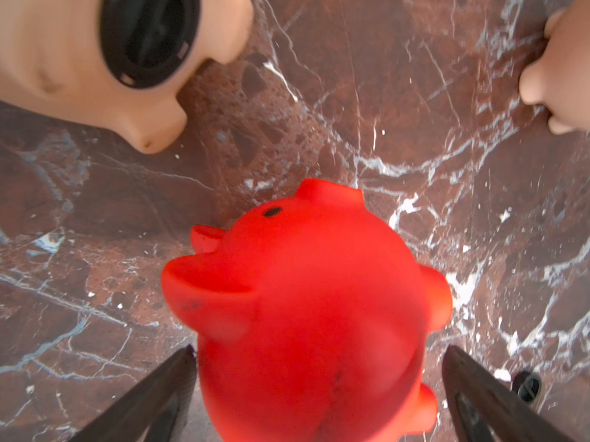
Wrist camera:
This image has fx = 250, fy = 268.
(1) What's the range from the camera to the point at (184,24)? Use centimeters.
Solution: Somewhere near 9.9 cm.
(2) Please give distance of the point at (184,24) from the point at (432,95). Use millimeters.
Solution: 169 mm
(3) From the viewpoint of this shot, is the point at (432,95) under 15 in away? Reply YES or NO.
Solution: YES
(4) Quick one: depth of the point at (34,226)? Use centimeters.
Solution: Roughly 14.2 cm from the viewpoint.
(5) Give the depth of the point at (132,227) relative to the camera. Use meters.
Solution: 0.151 m or so.
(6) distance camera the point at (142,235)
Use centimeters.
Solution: Close to 15.3 cm.
